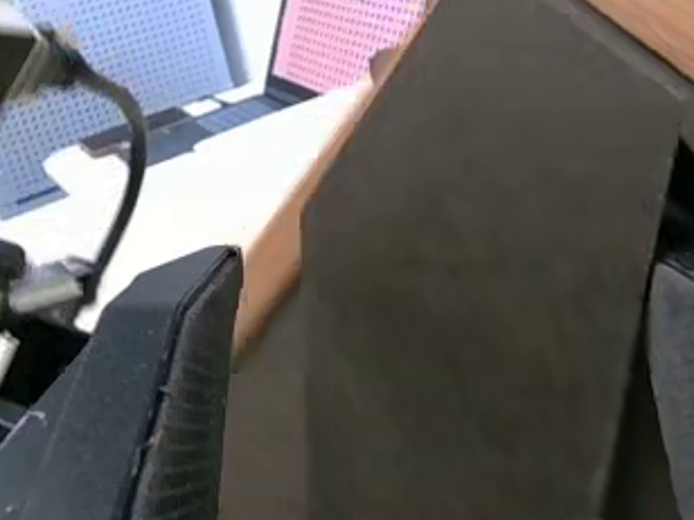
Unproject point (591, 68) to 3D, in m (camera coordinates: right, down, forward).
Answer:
(0.030, -0.024, 0.108)

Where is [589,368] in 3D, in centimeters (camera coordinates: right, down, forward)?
(3.1, 1.4, 11.4)

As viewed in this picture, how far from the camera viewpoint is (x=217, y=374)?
0.303 ft

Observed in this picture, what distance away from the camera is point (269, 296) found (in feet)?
0.477

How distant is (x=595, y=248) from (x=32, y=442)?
7.0 cm

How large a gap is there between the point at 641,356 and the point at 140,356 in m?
0.066

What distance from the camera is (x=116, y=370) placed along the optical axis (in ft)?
0.244

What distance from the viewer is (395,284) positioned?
12.5 centimetres

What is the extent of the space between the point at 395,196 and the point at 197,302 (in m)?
0.045

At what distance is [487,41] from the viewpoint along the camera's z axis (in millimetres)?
115

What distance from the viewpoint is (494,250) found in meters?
0.117

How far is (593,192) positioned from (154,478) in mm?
66

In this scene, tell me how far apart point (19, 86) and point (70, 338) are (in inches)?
2.15

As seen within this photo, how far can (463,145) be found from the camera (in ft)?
0.386

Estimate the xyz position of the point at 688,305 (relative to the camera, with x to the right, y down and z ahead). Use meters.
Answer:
(0.035, 0.005, 0.093)

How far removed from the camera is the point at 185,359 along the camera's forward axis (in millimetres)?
78

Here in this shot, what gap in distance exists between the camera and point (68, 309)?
0.645 feet
